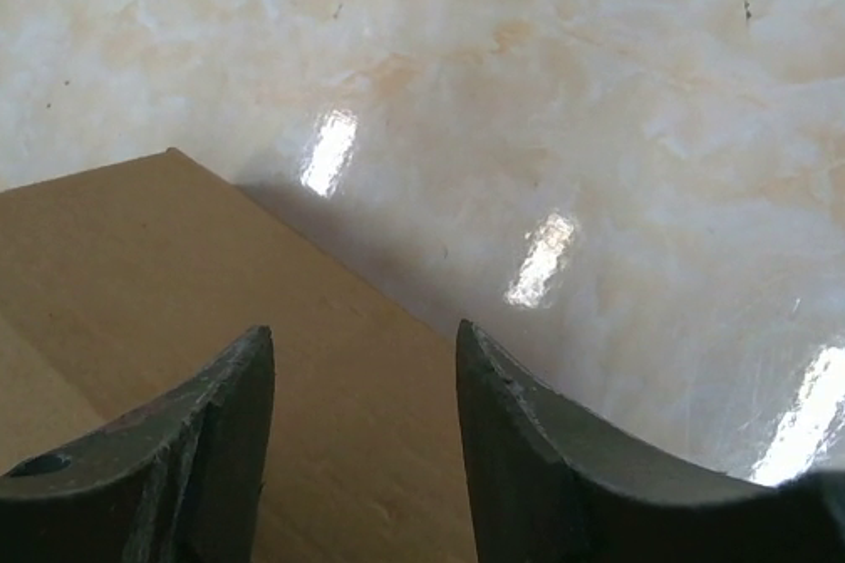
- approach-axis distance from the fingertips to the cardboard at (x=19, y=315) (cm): 1.1
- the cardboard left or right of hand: left
